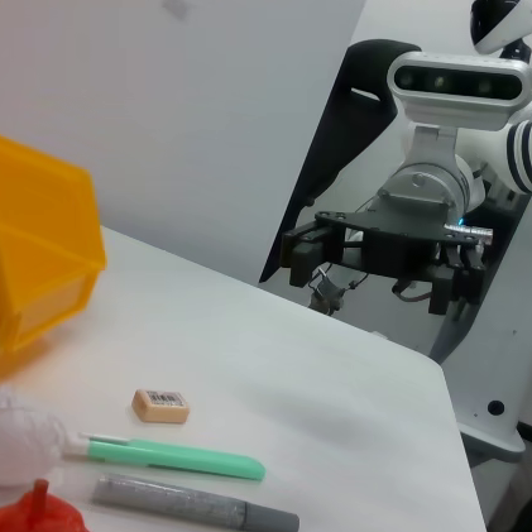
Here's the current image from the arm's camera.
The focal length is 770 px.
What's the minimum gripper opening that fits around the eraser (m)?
0.020 m

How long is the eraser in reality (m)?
0.037 m

